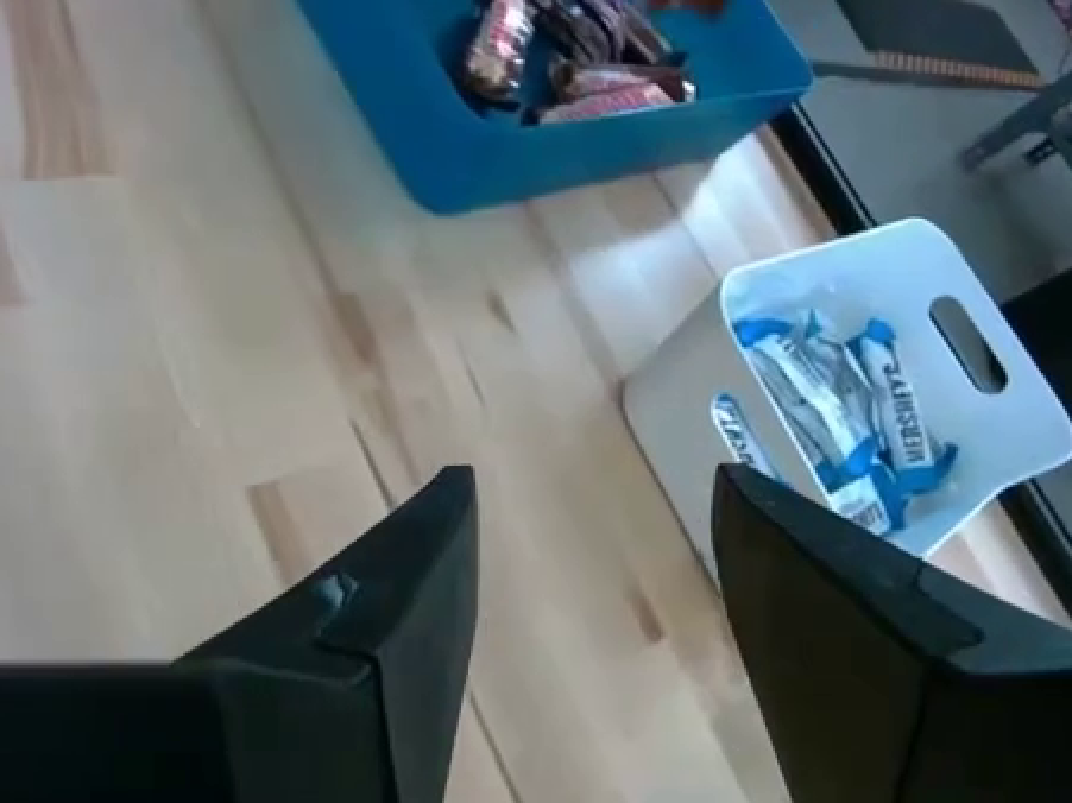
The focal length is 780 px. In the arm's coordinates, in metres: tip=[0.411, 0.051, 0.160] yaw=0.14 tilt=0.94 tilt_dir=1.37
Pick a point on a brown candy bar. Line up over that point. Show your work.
Brown candy bar: pixel (495, 51)
Going straight down, the gripper lands at: (350, 672)
Error right in the image ≈ 0.032 m
Error up in the image ≈ 0.292 m
Image right, in the arm's axes = (cos(yaw), sin(yaw)) = (cos(0.14), sin(0.14)) = (0.990, 0.140)
Image up, in the arm's axes = (-sin(yaw), cos(yaw)) = (-0.140, 0.990)
Move = error right · image right + error up · image up = 0.032 · (0.990, 0.140) + 0.292 · (-0.140, 0.990) = (-0.009, 0.294) m
Target = tip + move = (0.411, 0.051) + (-0.009, 0.294) = (0.402, 0.345) m
Length of the move = √((-0.009)² + 0.294²) = 0.294 m
Already lined up (within 0.02 m)? 0.294 ≥ 0.02, so no
